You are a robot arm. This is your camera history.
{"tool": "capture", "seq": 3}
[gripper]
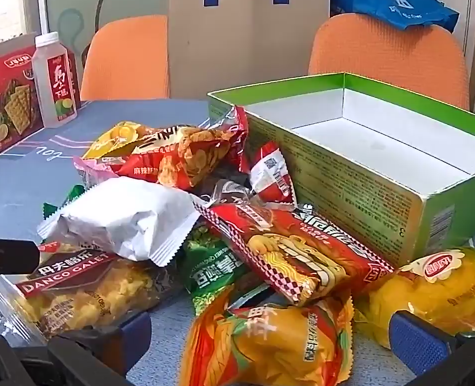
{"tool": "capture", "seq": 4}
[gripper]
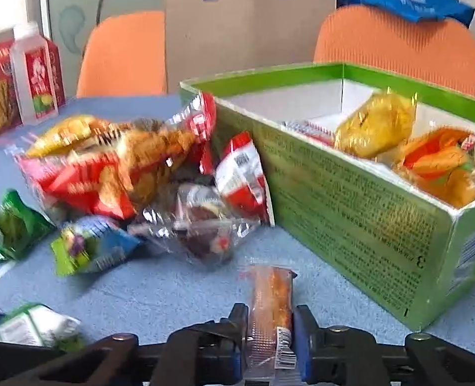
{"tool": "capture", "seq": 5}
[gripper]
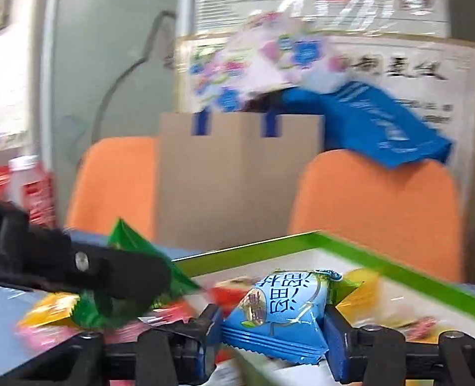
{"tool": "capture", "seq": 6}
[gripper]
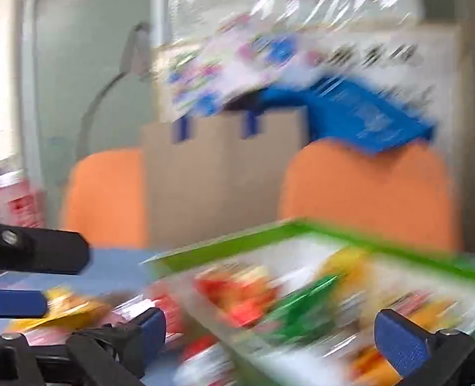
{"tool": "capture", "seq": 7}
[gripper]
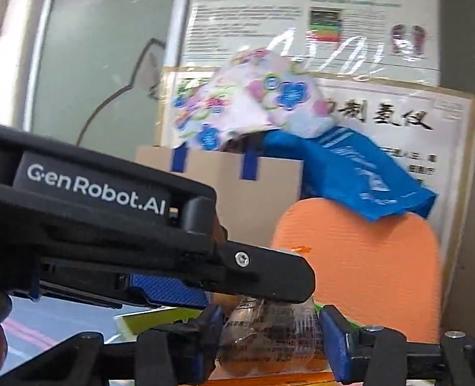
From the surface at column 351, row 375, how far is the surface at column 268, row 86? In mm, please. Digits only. 905
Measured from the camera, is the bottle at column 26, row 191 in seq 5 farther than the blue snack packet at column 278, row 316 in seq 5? yes
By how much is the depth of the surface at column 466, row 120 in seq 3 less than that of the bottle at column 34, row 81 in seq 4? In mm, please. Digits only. 159
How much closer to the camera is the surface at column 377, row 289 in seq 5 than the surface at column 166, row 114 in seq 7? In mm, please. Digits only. 762
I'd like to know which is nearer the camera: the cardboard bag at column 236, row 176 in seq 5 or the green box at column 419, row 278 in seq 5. green box
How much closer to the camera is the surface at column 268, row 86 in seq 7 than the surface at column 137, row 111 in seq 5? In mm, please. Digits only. 346
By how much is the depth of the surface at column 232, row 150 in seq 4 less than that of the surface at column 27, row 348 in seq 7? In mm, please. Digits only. 103
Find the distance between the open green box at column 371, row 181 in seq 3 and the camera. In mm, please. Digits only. 214
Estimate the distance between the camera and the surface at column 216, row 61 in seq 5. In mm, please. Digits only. 988
